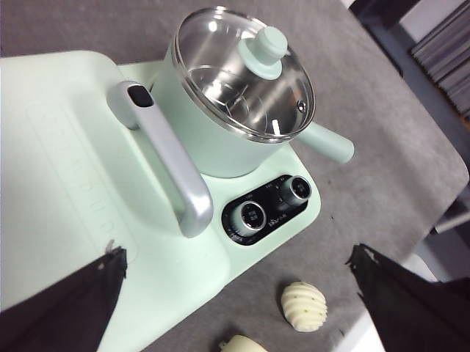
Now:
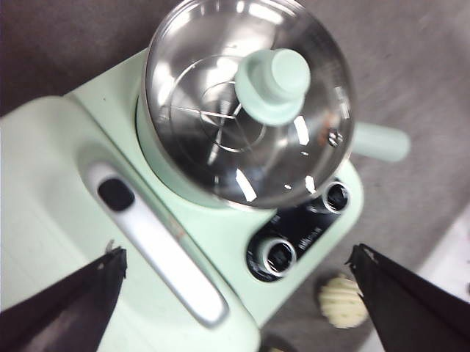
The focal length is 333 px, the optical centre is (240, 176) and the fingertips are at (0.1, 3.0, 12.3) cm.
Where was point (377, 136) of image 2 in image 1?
[327, 136]
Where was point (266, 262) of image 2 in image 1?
[241, 217]
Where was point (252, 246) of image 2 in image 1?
[227, 209]
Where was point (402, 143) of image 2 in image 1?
[347, 146]
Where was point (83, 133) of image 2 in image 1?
[114, 77]
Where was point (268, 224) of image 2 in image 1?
[242, 197]
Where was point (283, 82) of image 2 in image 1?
[272, 39]
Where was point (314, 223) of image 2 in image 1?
[280, 210]
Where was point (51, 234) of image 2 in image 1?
[73, 128]
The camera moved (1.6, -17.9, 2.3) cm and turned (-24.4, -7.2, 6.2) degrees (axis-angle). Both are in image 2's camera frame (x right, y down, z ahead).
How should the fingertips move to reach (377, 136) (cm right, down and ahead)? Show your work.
Same point in image 1: (327, 136)
Lens distortion: small
Without the rotation = (327, 136) rotated by (24.4, 7.2, -6.2) degrees = (379, -47)
Shift in y = -47 − 136 = -183 px
Pixels from centre = -47 − 176 = -223 px
Depth = (focal length × move down − pixels from centre × move ahead) / shift = (333 × (-17.9) − (-223) × 2.3) / (-183) = (-5960.7 − (-512.9)) / (-183) = -5447.8 / (-183) = 29.8 cm
Right of the camera = (x − centre x) × depth / focal length = (377 − 240) × 29.8 / 333 = 12.3 cm
Down from the camera = (y − centre y) × depth / focal length = (136 − 176) × 29.8 / 333 = -3.6 cm
From the fingertips = (right, down, depth) − fingertips = (12.3, -3.6, 29.8) − (0.1, 3.0, 12.3) = (12.2, -6.6, 17.5) cm
Between the fingers? no
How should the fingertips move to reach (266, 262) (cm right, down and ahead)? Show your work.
Same point in image 1: (241, 217)
Lens distortion: small
Without the rotation = (241, 217) rotated by (24.4, 7.2, -6.2) degrees = (281, 69)
Shift in y = 69 − 262 = -193 px
Pixels from centre = 69 − 176 = -107 px
Depth = (focal length × move down − pixels from centre × move ahead) / shift = (333 × (-17.9) − (-107) × 2.3) / (-193) = (-5960.7 − (-246.1)) / (-193) = -5714.6 / (-193) = 29.6 cm
Right of the camera = (x − centre x) × depth / focal length = (266 − 240) × 29.6 / 333 = 2.3 cm
Down from the camera = (y − centre y) × depth / focal length = (262 − 176) × 29.6 / 333 = 7.6 cm
From the fingertips = (right, down, depth) − fingertips = (2.3, 7.6, 29.6) − (0.1, 3.0, 12.3) = (2.2, 4.6, 17.3) cm
Between the fingers? no
